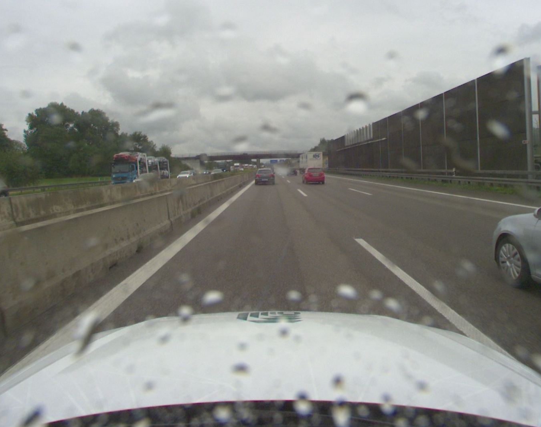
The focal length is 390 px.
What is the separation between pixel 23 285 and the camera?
157 inches

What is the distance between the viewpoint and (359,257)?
21.5 ft

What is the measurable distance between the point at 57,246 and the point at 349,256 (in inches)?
169

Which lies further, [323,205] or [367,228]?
[323,205]

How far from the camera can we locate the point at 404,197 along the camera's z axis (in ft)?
60.3

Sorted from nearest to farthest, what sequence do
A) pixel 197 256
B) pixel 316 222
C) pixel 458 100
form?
pixel 197 256 < pixel 316 222 < pixel 458 100

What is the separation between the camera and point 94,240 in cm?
561

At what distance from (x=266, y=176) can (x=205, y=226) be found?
862 inches

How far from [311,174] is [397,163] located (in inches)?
612

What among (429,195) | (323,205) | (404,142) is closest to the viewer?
(323,205)

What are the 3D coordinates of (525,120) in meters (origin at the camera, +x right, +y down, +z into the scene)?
(13.94, -5.05, 21.07)

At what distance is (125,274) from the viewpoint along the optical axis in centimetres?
573

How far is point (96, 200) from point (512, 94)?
2259cm

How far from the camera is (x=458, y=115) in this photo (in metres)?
28.4

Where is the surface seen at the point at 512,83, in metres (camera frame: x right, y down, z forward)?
(13.90, -7.38, 21.83)

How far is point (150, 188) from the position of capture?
812 inches

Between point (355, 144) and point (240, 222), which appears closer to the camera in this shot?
point (240, 222)

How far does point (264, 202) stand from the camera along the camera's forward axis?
54.6 ft

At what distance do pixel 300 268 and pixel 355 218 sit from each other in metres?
5.61

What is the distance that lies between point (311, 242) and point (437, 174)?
26.3 m

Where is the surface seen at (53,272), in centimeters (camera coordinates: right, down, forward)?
(-249, 65, 454)

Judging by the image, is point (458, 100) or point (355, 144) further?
point (355, 144)

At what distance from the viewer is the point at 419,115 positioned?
3571cm
